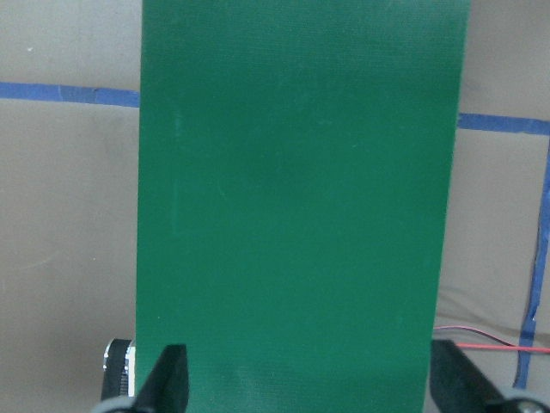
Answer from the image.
Depth of the point at <423, 33> from the viewer in cm?
18.1
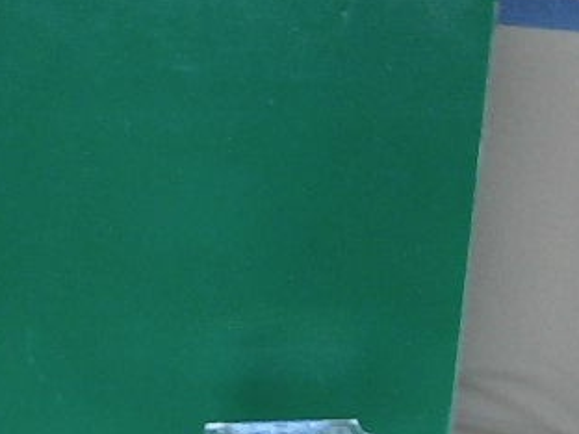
Depth of the point at <561, 127> from the viewer in cm?
27.1
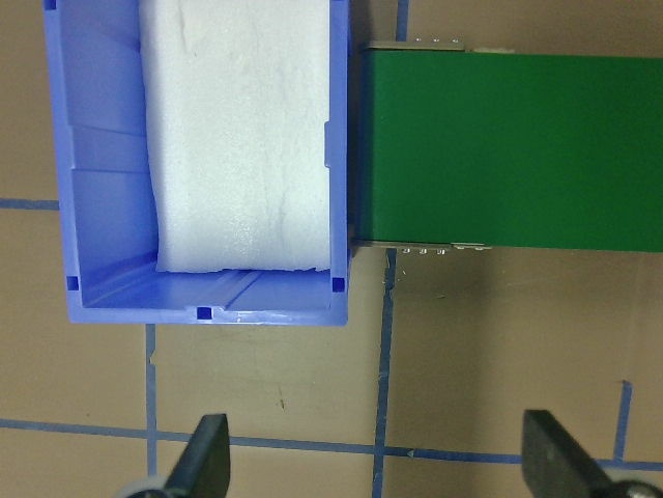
Depth of the point at <247, 369> from the viewer in cm?
49.2
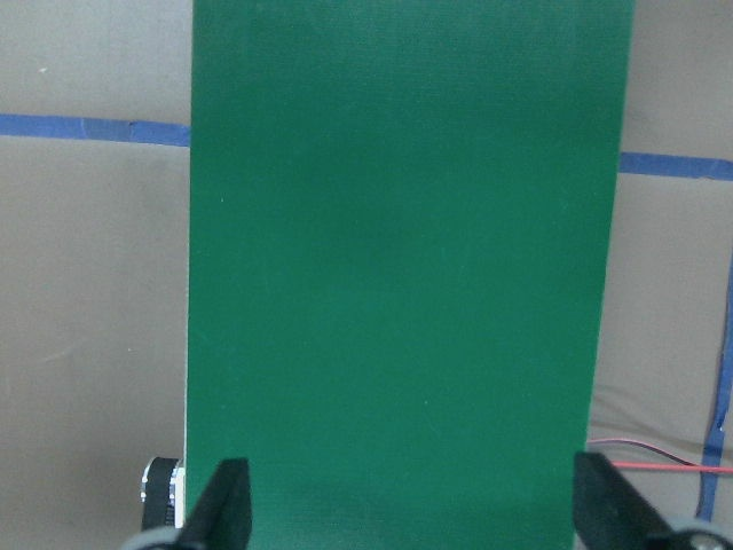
Depth of the point at <708, 345> from the viewer in cm?
26.8
